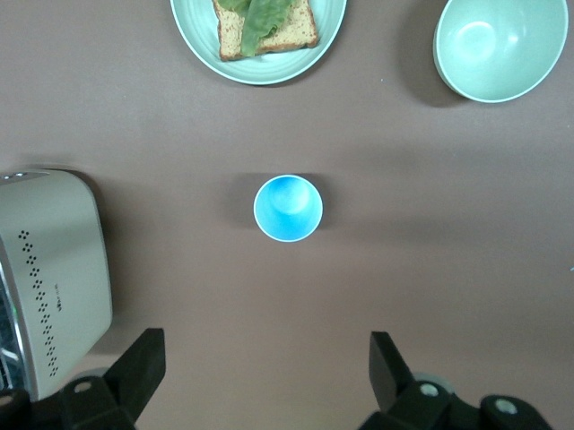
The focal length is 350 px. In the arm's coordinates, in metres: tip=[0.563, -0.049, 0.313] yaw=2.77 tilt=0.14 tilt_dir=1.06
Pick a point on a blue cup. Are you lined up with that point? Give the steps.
Blue cup: at (288, 206)
Spot straight below the gripper: (286, 212)
Offset right in the picture ≈ 0.002 m
Offset up in the picture ≈ 0.008 m
Picture right, in the arm's axes = (cos(yaw), sin(yaw)) = (cos(2.77), sin(2.77)) = (-0.932, 0.363)
Picture up, in the arm's axes = (-sin(yaw), cos(yaw)) = (-0.363, -0.932)
Move = offset right × picture right + offset up × picture up = 0.002 × (-0.932, 0.363) + 0.008 × (-0.363, -0.932) = (-0.005, -0.007) m
Target = tip + move = (0.563, -0.049) + (-0.005, -0.007) = (0.558, -0.056) m
Length of the move = √((-0.005)² + (-0.007)²) = 0.009 m
Lined up (within 0.02 m)? 0.009 < 0.02, so yes
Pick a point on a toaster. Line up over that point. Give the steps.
Toaster: at (55, 277)
Spot straight below the gripper: (286, 212)
Offset right in the picture ≈ -0.248 m
Offset up in the picture ≈ -0.044 m
Picture right, in the arm's axes = (cos(yaw), sin(yaw)) = (cos(2.77), sin(2.77)) = (-0.932, 0.363)
Picture up, in the arm's axes = (-sin(yaw), cos(yaw)) = (-0.363, -0.932)
Move = offset right × picture right + offset up × picture up = -0.248 × (-0.932, 0.363) + (-0.044) × (-0.363, -0.932) = (0.247, -0.049) m
Target = tip + move = (0.563, -0.049) + (0.247, -0.049) = (0.810, -0.098) m
Length of the move = √(0.247² + (-0.049)²) = 0.252 m
Lined up already (within 0.02 m)? 0.252 ≥ 0.02, so no
